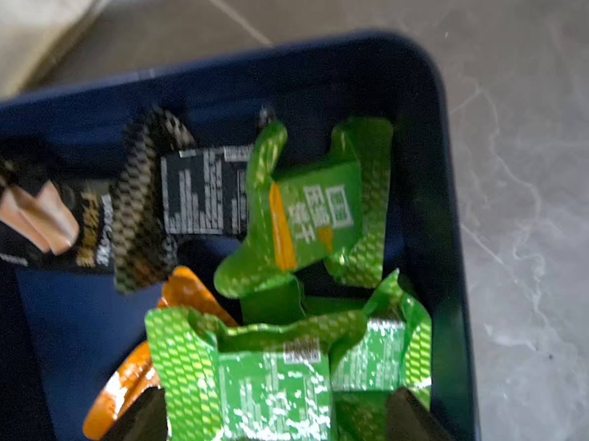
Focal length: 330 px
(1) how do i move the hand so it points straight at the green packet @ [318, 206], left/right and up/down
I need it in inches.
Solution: 0.7 inches to the right, 1.4 inches up
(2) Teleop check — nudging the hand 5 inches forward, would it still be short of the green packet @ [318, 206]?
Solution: no
